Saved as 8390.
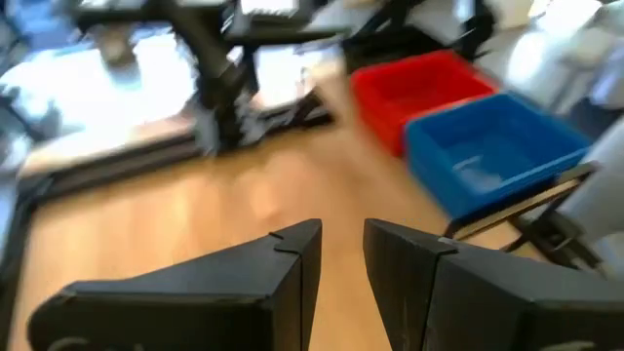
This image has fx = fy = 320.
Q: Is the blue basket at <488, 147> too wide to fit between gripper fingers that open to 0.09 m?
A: yes
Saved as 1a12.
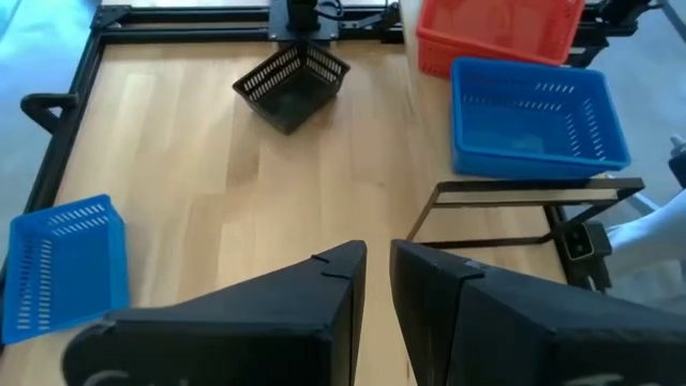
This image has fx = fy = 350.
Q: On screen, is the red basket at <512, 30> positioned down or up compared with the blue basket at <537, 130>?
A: up
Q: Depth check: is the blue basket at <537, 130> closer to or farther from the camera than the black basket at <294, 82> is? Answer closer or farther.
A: closer
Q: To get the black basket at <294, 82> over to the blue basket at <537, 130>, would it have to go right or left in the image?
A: right
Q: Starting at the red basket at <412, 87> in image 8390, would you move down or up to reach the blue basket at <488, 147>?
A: down
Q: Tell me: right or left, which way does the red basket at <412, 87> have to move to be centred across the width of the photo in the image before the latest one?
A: left
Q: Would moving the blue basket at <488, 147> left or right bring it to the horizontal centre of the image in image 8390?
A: left
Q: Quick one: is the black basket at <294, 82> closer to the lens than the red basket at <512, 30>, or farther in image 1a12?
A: farther
